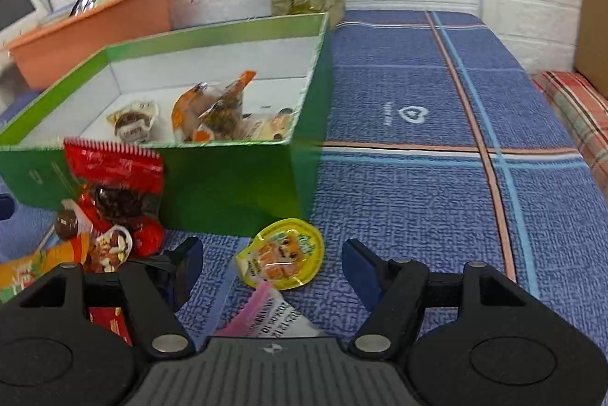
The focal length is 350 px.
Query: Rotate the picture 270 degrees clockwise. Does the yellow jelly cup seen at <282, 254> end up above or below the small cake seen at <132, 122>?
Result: Above
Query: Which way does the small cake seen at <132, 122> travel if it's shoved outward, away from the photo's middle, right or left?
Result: Left
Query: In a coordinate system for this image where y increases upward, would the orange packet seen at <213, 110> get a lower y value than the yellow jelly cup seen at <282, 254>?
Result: No
